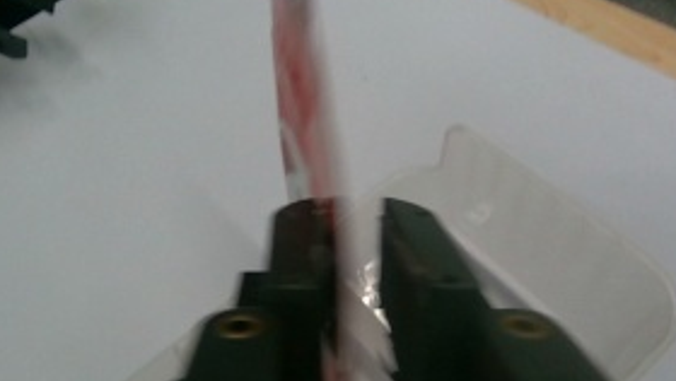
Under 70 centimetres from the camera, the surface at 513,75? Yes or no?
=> Yes
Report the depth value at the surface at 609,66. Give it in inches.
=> Around 14.9 inches
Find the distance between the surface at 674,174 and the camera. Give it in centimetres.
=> Around 32.6 centimetres
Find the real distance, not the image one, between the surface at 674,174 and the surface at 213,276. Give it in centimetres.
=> Around 29.1 centimetres
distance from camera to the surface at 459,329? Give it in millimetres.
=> Around 76 millimetres
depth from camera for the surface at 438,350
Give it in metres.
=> Around 0.076 metres
